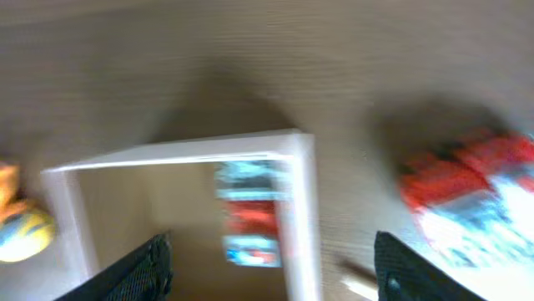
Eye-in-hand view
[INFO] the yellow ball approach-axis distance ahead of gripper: 187 mm
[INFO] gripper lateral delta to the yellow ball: left by 293 mm
